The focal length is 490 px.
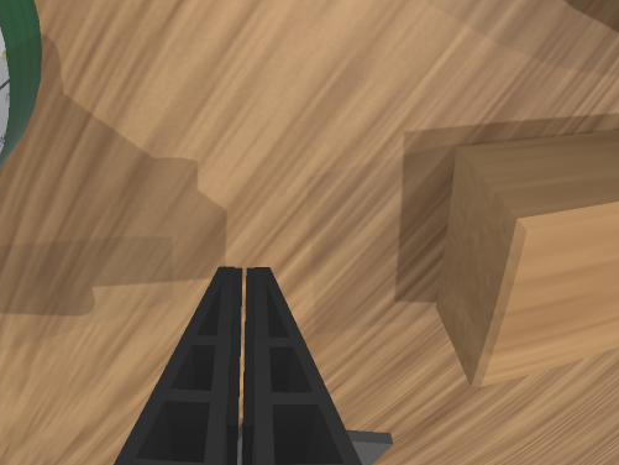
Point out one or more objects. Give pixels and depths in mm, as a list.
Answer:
- block (596,241): 75 mm

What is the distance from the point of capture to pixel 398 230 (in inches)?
3.99

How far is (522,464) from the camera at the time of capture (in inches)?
7.47

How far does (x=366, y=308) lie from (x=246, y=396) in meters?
0.06

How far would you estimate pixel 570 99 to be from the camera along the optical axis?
3.52 inches

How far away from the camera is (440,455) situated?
0.548 feet

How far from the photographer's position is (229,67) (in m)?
0.08

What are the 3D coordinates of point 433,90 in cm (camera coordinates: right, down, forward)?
(2.3, -2.5, 8.4)

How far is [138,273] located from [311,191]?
4.0 centimetres

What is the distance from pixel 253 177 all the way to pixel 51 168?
0.124ft

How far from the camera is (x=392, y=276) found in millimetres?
109

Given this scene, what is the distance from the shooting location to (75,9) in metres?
0.07

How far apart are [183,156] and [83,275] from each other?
0.04m

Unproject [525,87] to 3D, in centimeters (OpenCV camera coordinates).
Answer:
(4.2, -2.7, 8.7)

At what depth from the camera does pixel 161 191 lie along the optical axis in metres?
0.09
